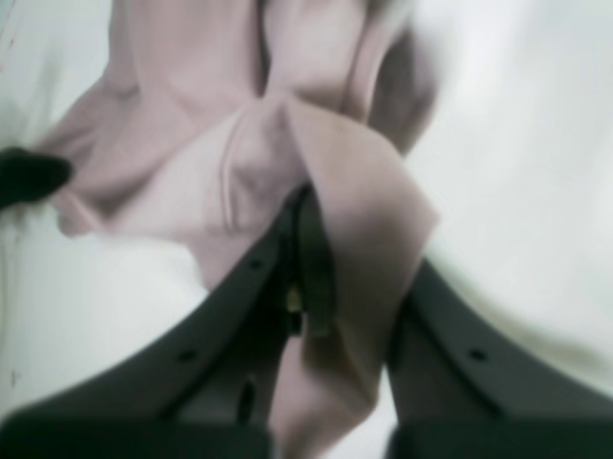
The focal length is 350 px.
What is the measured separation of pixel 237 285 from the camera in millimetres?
81

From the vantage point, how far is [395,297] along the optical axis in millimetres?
88

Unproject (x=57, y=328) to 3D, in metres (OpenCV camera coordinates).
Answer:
(-0.195, 0.079, 0.292)

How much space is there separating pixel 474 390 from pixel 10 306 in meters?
0.407

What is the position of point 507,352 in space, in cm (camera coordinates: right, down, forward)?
(3.5, 2.2, 5.8)

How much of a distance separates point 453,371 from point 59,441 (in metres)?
0.054

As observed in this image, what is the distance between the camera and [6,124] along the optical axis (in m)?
0.415

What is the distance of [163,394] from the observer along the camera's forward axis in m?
0.052

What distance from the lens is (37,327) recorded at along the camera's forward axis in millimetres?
306

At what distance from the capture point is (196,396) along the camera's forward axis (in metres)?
0.054

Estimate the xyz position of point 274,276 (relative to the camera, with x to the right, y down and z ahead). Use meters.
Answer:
(-0.008, 0.011, 0.087)

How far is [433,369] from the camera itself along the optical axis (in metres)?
0.064

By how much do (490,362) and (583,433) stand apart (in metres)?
0.021

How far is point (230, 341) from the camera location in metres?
0.065

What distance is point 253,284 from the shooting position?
0.081 m
